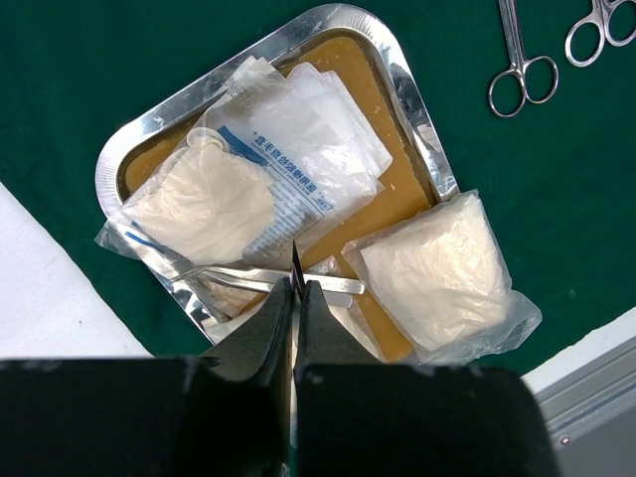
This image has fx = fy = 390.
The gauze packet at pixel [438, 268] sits 25 cm from the camera.
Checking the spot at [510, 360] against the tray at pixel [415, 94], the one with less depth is the tray at pixel [415, 94].
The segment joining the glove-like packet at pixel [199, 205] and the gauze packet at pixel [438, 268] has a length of 15 cm.
